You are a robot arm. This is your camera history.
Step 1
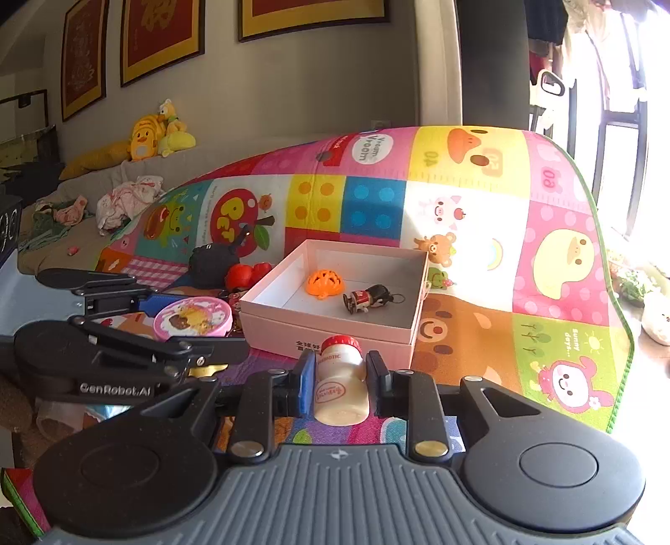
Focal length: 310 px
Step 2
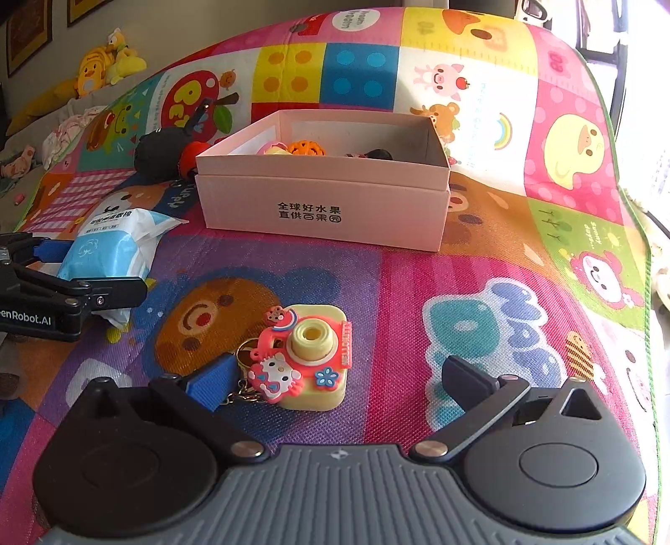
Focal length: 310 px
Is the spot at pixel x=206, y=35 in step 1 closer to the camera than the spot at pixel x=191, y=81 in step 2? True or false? false
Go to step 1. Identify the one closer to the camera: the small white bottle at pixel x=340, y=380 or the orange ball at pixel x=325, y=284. small white bottle
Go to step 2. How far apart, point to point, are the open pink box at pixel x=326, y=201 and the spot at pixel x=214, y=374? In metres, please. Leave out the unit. 0.153
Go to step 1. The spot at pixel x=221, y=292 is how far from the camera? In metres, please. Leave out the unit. 0.495
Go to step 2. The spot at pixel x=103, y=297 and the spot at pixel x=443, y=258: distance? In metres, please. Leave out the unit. 0.227
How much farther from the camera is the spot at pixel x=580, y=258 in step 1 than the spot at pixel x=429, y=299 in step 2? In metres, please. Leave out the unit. 0.212
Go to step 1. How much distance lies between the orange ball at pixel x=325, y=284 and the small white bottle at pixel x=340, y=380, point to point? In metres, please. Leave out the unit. 0.341
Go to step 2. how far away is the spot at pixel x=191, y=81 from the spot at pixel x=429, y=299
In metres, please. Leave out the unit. 0.474
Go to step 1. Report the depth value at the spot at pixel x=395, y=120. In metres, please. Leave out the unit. 1.145
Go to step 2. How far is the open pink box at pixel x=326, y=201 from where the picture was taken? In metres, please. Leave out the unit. 0.220
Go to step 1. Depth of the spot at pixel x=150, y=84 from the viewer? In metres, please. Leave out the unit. 1.277
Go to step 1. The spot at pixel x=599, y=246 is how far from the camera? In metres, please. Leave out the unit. 0.387
